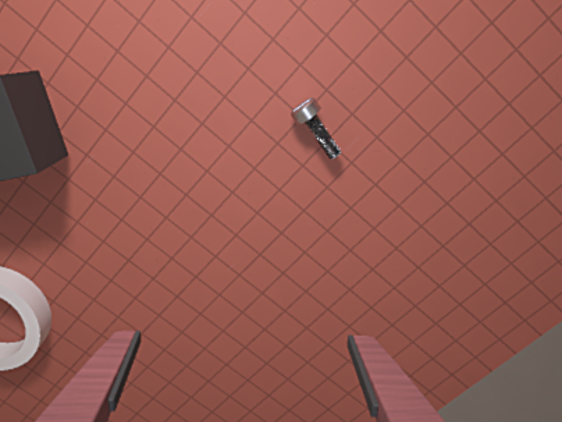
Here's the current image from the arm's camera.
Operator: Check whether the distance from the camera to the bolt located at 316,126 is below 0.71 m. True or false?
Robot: True
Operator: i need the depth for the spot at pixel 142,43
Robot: 0.324 m
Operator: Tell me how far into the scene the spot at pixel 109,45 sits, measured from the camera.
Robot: 0.322 m
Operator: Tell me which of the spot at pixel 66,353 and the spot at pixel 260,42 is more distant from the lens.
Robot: The spot at pixel 66,353
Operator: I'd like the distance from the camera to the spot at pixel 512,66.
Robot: 0.349 m
